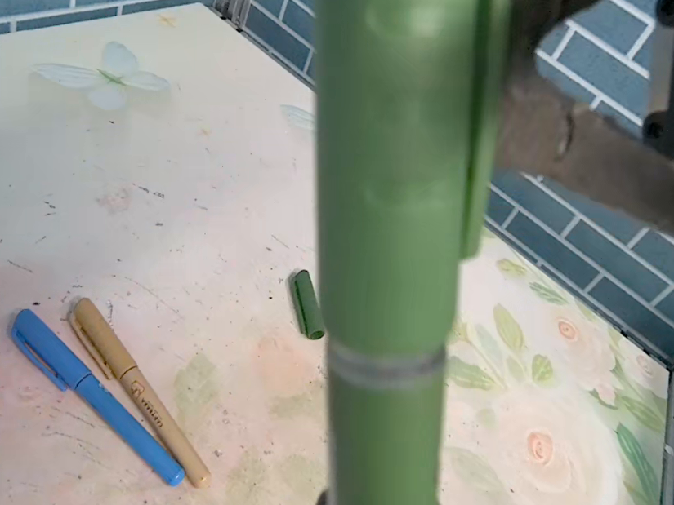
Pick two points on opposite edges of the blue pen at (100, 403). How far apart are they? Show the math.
Physical size ≈ 13.4 cm
Opposite edges: (15, 318), (179, 483)
Size in pixels = √((179 − 15)² + (483 − 318)²) = 233 px
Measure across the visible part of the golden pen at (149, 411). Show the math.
Physical size ≈ 13.3 cm
Opposite edges: (73, 305), (203, 486)
Size in pixels = √((203 − 73)² + (486 − 305)²) = 223 px
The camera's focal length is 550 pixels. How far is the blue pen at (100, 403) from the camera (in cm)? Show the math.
Depth = focal length × physical size / size in pixels = 550 × 13.4 / 233 = 31.6 cm
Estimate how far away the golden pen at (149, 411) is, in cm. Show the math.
Depth = focal length × physical size / size in pixels = 550 × 13.3 / 223 = 32.8 cm
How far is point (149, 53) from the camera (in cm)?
58.0
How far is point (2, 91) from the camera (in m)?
0.457
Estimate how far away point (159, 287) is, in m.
0.394
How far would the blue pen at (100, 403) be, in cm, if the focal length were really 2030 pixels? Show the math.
Depth = focal length × physical size / size in pixels = 2030 × 13.4 / 233 = 116.7 cm
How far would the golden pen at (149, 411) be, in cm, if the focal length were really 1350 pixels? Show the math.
Depth = focal length × physical size / size in pixels = 1350 × 13.3 / 223 = 80.5 cm
